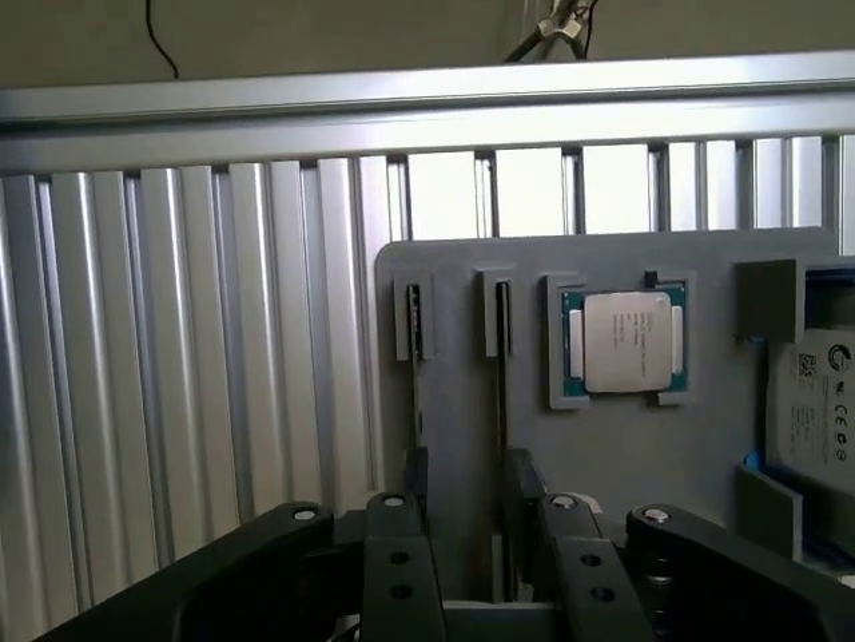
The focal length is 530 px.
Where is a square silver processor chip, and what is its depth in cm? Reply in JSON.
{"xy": [628, 324], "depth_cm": 22.3}
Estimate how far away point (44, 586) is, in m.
0.242
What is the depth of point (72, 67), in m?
1.050
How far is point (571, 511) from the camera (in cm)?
11.0
